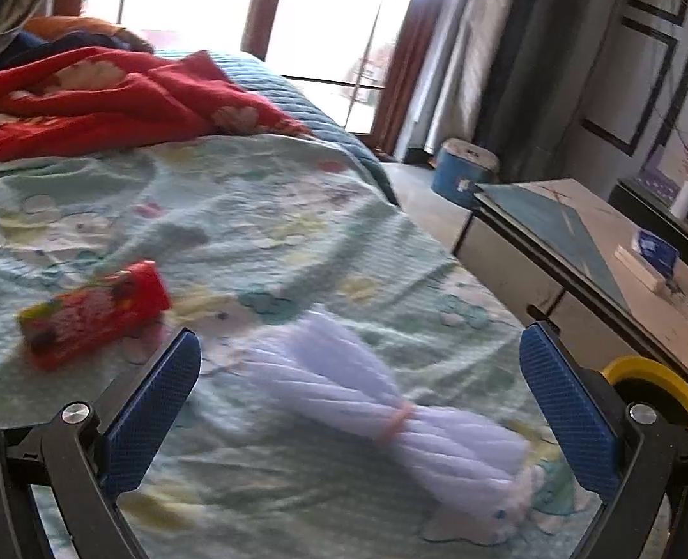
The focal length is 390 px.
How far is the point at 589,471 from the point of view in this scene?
0.066 metres

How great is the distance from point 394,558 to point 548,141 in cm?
230.4

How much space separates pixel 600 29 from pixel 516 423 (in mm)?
2280

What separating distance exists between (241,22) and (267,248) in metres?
1.468

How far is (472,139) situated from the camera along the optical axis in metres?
1.890

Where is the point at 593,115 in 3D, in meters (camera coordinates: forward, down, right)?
(1.910, -0.960, 1.544)

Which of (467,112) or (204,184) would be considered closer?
(204,184)

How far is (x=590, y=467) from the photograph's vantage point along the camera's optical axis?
67 mm

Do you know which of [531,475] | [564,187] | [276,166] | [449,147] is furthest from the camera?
[449,147]

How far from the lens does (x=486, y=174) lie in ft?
5.540

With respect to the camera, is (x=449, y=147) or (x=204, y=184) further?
(x=449, y=147)

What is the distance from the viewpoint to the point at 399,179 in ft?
6.240

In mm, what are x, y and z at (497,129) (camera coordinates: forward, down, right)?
(1991, -832, 876)

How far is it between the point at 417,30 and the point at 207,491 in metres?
2.047

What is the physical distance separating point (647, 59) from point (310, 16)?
76.37 inches

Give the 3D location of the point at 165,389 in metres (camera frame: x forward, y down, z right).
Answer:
(0.088, 0.028, -0.044)

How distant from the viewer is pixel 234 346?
0.753 feet

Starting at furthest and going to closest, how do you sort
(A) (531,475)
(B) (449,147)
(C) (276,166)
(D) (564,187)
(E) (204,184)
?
(B) (449,147) → (D) (564,187) → (C) (276,166) → (E) (204,184) → (A) (531,475)

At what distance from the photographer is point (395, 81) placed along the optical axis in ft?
6.005

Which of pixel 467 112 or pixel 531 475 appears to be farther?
pixel 467 112

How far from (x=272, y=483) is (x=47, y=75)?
1.783 ft

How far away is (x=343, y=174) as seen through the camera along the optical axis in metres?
0.433

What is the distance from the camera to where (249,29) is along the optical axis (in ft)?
4.290
